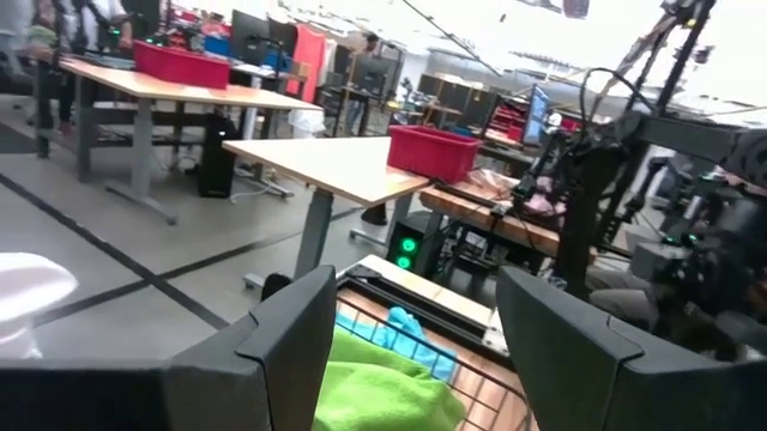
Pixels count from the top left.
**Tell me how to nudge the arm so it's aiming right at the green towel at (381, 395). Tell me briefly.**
0.015 m left and 0.233 m down.

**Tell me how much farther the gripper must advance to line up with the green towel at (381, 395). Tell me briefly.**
0.197 m or so.

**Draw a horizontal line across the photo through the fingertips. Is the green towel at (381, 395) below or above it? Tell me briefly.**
The green towel at (381, 395) appears below the fingertips in the photo.

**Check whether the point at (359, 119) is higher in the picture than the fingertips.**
Yes.

